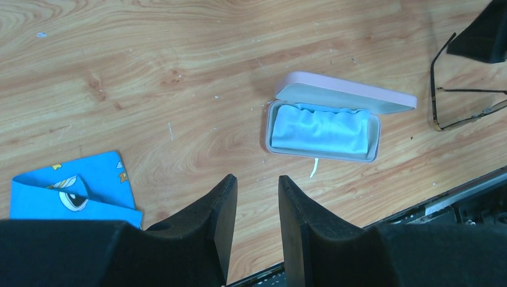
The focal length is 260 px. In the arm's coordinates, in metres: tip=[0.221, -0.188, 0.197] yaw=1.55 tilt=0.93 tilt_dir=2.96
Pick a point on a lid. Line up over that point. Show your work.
Lid: at (307, 88)
Where the gripper would land: (228, 165)
Offset right in the picture: about 0.074 m
Offset up in the picture: about 0.086 m
Picture right, in the arm's axes = (cos(yaw), sin(yaw)) = (cos(1.55), sin(1.55)) = (0.021, 1.000)
Picture up, in the arm's axes = (-sin(yaw), cos(yaw)) = (-1.000, 0.021)
Move = offset right * picture right + offset up * picture up = 0.074 * (0.021, 1.000) + 0.086 * (-1.000, 0.021) = (-0.084, 0.076) m
Goal = tip + move = (0.221, -0.188) + (-0.084, 0.076) = (0.137, -0.112) m
Length of the move = sqrt((-0.084)^2 + 0.076^2) = 0.113 m
Lined up before moving (within 0.02 m)? 0.113 >= 0.02, so no
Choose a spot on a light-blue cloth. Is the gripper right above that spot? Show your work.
Light-blue cloth: at (328, 131)
Where the gripper would land: (228, 165)
Offset right in the picture: about 0.132 m
Offset up in the picture: about 0.047 m
Picture right, in the arm's axes = (cos(yaw), sin(yaw)) = (cos(1.55), sin(1.55)) = (0.021, 1.000)
Picture up, in the arm's axes = (-sin(yaw), cos(yaw)) = (-1.000, 0.021)
Move = offset right * picture right + offset up * picture up = 0.132 * (0.021, 1.000) + 0.047 * (-1.000, 0.021) = (-0.044, 0.133) m
Goal = tip + move = (0.221, -0.188) + (-0.044, 0.133) = (0.177, -0.055) m
Length of the move = sqrt((-0.044)^2 + 0.133^2) = 0.140 m
Lined up (within 0.02 m)? 0.140 >= 0.02, so no
